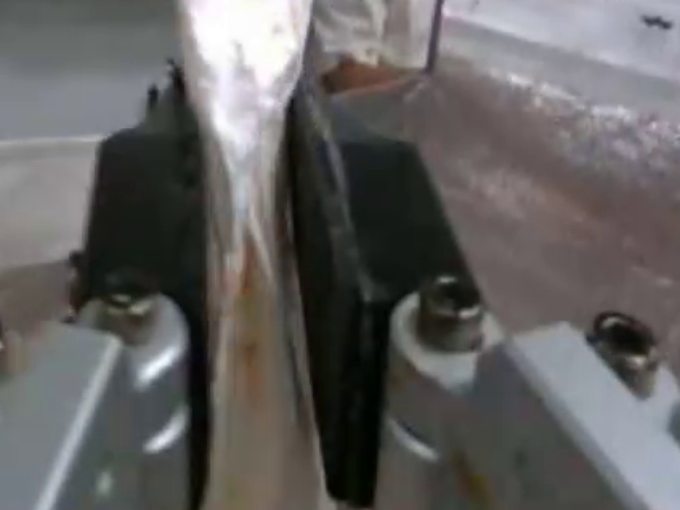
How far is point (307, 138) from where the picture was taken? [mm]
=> ~112 millimetres
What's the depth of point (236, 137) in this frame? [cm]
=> ~11 centimetres
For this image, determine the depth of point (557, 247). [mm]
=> ~254 millimetres
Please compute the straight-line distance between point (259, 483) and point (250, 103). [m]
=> ~0.04 metres
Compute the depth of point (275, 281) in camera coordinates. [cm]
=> ~11 centimetres
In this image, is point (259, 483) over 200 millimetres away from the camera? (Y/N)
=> N
